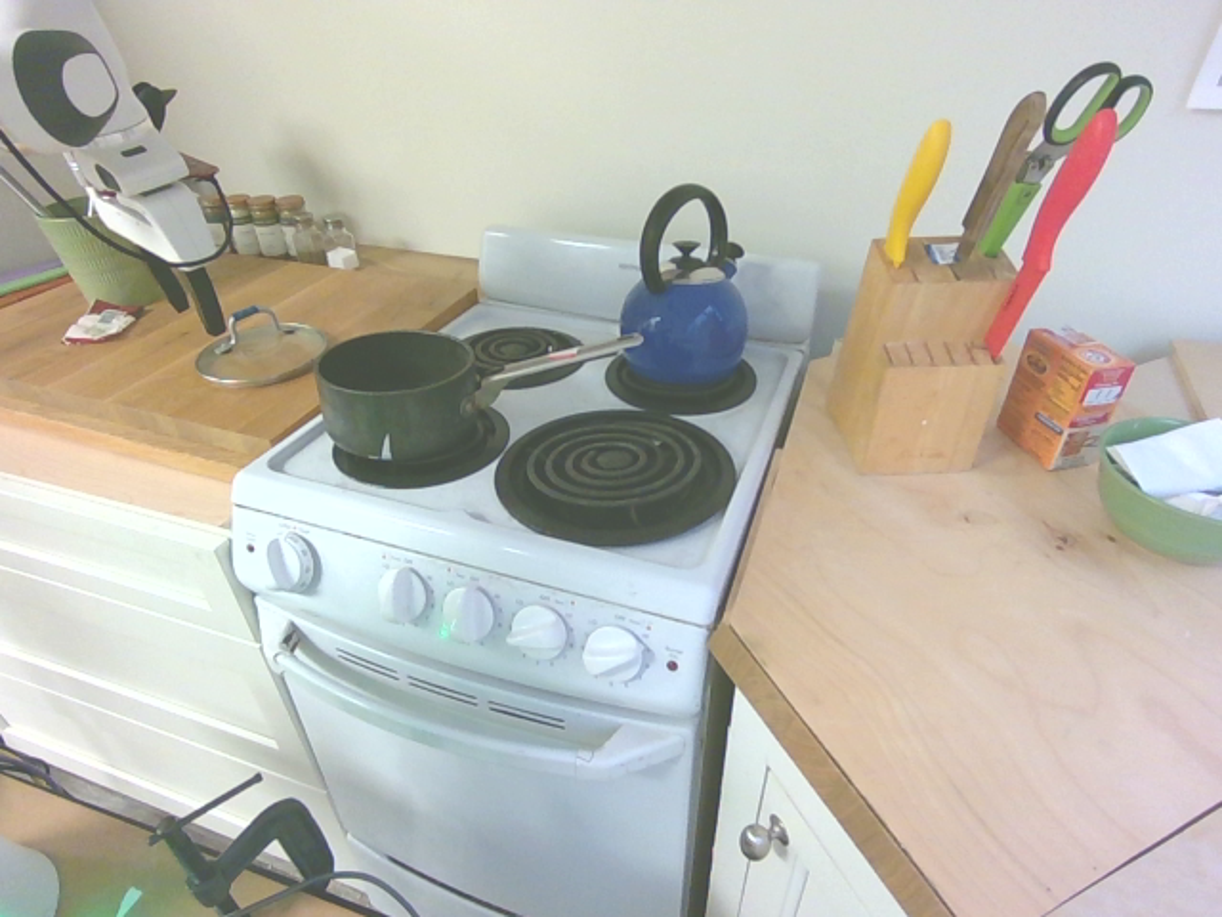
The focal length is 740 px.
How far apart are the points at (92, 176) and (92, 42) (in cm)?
12.3
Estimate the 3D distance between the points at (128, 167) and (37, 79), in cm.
10.9
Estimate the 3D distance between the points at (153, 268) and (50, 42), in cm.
28.7
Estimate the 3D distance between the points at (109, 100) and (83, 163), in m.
0.086
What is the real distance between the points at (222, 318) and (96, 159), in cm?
19.3
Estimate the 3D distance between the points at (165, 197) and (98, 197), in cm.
17.3
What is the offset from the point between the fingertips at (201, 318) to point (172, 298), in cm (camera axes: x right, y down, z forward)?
-3.7, -2.4, 0.6
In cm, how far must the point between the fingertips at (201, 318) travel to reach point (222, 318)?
5.1
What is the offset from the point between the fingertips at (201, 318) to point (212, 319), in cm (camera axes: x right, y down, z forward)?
3.4, 0.9, -3.9
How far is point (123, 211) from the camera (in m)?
0.777
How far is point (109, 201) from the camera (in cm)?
79.5
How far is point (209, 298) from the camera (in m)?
0.815
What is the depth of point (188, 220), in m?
0.729
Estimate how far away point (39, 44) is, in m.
0.590
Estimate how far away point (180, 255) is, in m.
0.734
